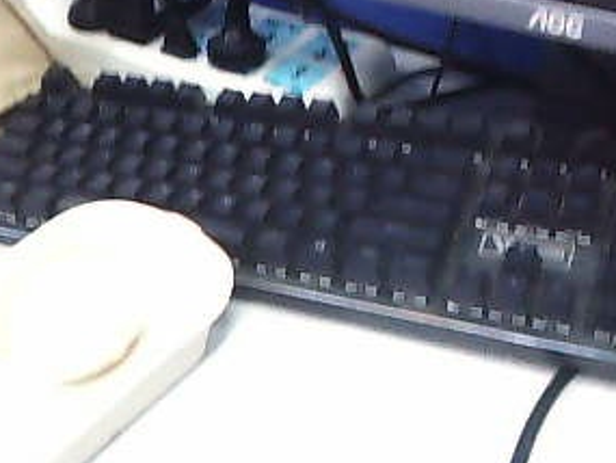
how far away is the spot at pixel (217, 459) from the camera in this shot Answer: 44.3 cm.
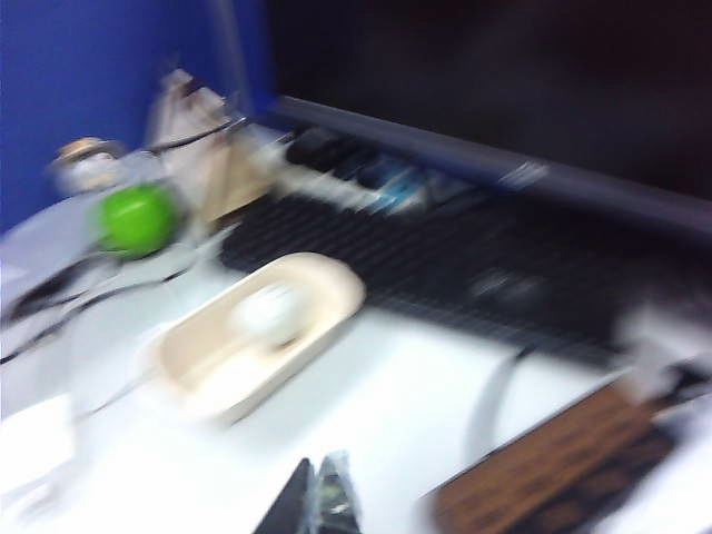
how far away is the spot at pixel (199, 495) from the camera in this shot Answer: 38.3 cm.
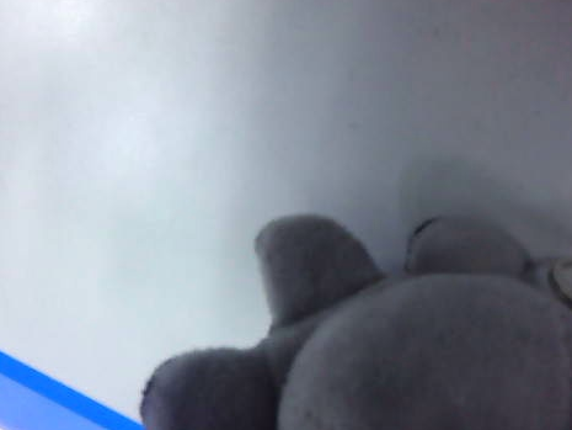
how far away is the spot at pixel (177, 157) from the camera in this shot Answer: 13.7 cm.
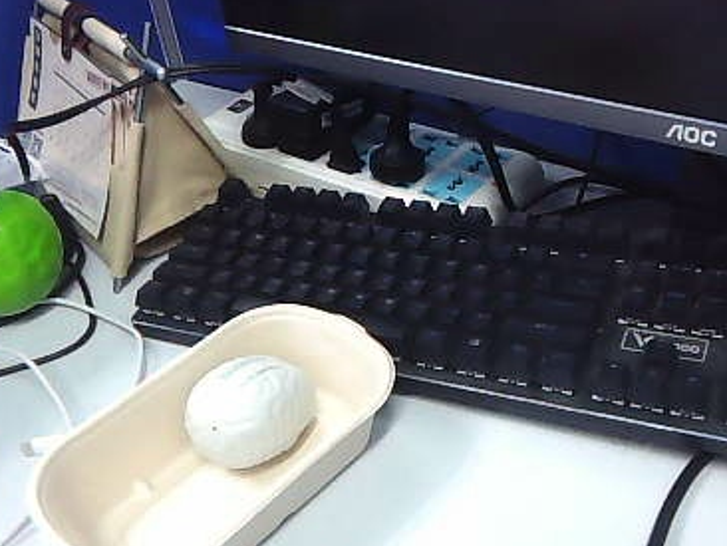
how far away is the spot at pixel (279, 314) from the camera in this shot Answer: 51.3 cm.
